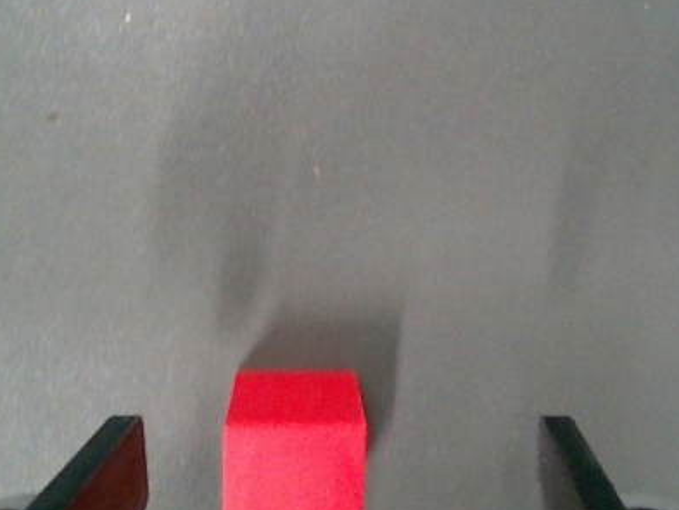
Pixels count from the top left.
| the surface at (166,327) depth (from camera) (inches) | 8 |
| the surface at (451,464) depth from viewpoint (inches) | 8 |
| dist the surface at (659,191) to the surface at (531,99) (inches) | 2 |
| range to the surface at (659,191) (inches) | 8 |
